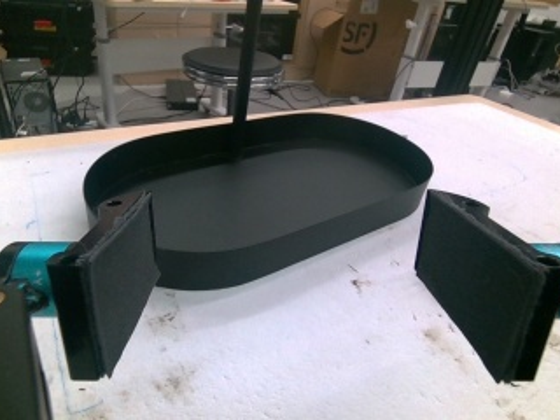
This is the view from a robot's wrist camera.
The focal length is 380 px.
**For my depth test, please say which of the black oval tray at (259, 205) and the point at (310, 55) is the farther object.
a) the black oval tray at (259, 205)
b) the point at (310, 55)**
b

**Where along the depth axis is the cardboard box at (350, 39), counting from the camera?
a) 159.8 cm
b) 392.4 cm
c) 250.4 cm
d) 102.0 cm**
c

**The point at (321, 189): less than 55 cm from camera?
a) No
b) Yes**
b

**what is distance of the point at (508, 219) to the camera
a) 17.9 cm
b) 9.5 cm
c) 34.0 cm**
c

**Figure out whether the point at (324, 154) or the point at (333, 27) is nearer the camera.
a) the point at (333, 27)
b) the point at (324, 154)**
b

**What's the distance to the point at (370, 378) from the camera position?
a) 65.2 cm
b) 19.1 cm
c) 35.3 cm
d) 10.3 cm**
b

**How far away from the viewer does the point at (74, 32) sit?
a) 221.8 cm
b) 386.7 cm
c) 674.4 cm
d) 127.2 cm**
a

**How far does the cardboard box at (350, 39) sit from the black oval tray at (259, 205)?
a) 452.8 cm
b) 816.7 cm
c) 139.2 cm
d) 251.1 cm**
d

